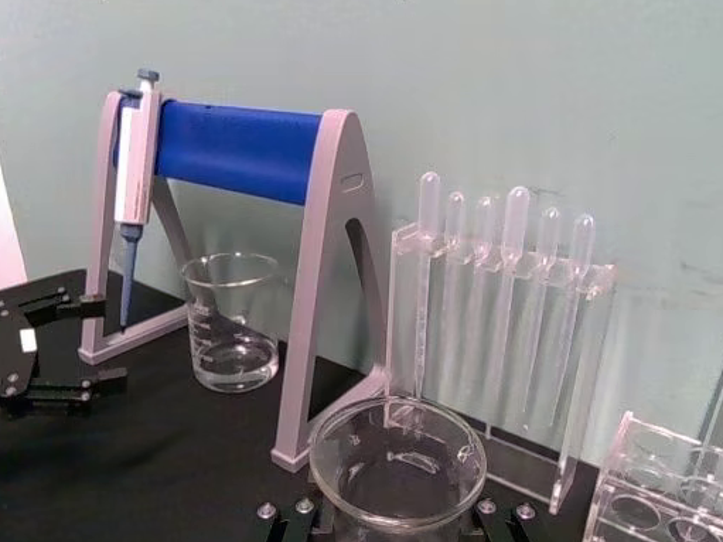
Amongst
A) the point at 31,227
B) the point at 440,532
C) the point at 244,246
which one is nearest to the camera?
the point at 440,532

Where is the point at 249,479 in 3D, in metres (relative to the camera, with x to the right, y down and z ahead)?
(-0.089, 0.165, 0.437)

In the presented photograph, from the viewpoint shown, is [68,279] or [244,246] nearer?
[244,246]

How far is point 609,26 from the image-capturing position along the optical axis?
0.36m

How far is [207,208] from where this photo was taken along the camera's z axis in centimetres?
67.9

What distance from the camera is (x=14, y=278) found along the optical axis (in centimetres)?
106.4

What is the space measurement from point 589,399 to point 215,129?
38.0 cm

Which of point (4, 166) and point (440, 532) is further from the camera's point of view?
point (4, 166)

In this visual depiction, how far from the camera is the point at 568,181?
1.337 ft

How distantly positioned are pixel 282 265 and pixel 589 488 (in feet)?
1.24

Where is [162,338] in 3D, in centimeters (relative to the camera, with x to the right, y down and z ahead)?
(-23.2, 7.9, 64.8)

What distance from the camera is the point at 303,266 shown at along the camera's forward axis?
1.387 ft

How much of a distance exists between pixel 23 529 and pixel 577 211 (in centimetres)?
46.0

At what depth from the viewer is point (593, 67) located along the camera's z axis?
37.5 centimetres

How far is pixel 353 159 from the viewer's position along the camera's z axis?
41.9 cm

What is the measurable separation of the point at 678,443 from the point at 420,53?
0.36 meters

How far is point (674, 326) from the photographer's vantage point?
1.282 ft

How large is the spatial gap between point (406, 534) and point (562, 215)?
33.5cm

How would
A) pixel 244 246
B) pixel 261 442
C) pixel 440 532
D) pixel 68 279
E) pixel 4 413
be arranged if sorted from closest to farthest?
pixel 440 532, pixel 4 413, pixel 261 442, pixel 244 246, pixel 68 279

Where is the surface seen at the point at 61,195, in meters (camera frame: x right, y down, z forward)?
(-0.479, -0.120, 0.891)

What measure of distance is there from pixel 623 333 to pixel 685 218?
3.80 inches

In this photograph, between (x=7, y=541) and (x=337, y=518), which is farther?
(x=7, y=541)

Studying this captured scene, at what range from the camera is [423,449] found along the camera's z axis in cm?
15.9
